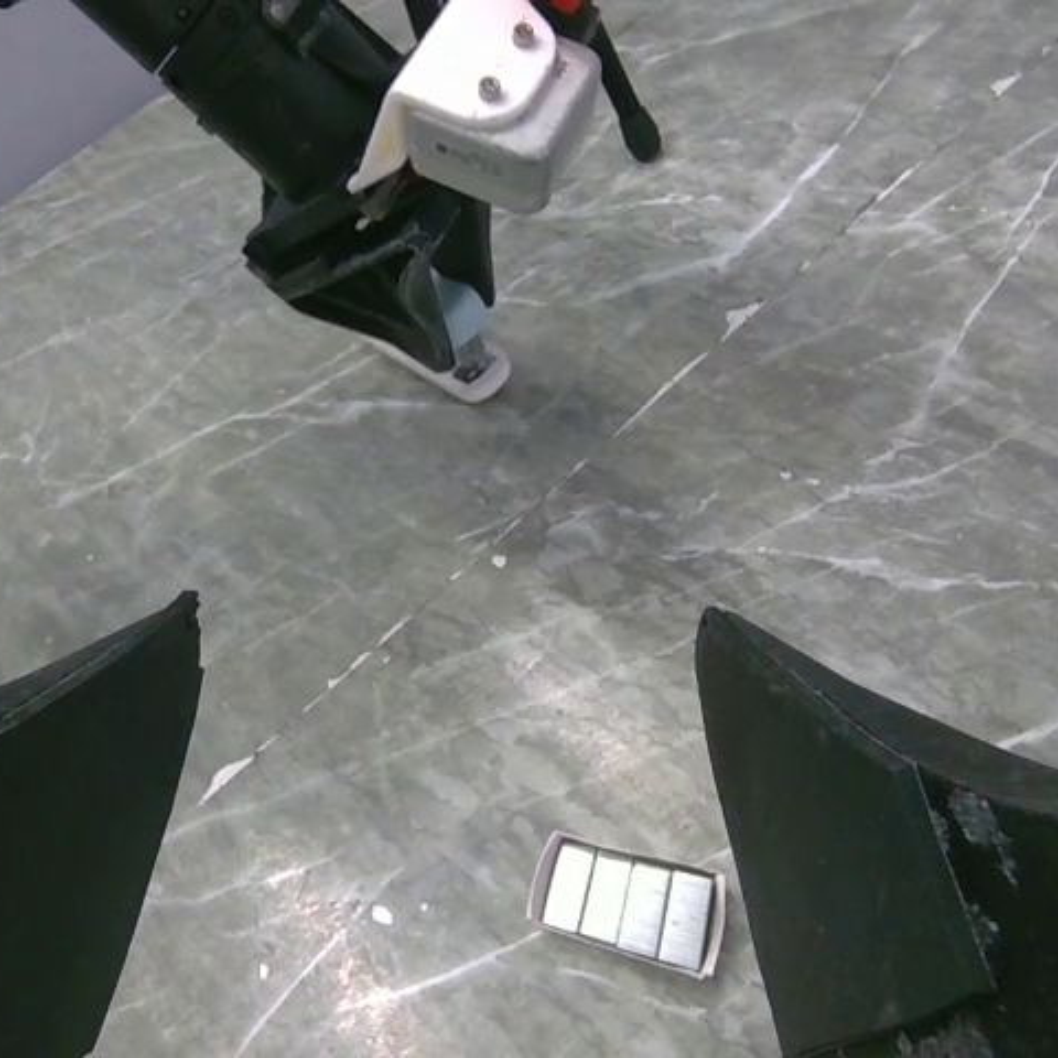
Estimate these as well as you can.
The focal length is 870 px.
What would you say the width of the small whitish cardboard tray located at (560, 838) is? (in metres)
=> I'd say 0.031 metres.
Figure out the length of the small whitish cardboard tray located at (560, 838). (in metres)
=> Maybe 0.061 metres.
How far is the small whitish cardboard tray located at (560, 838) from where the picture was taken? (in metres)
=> Around 0.290 metres.
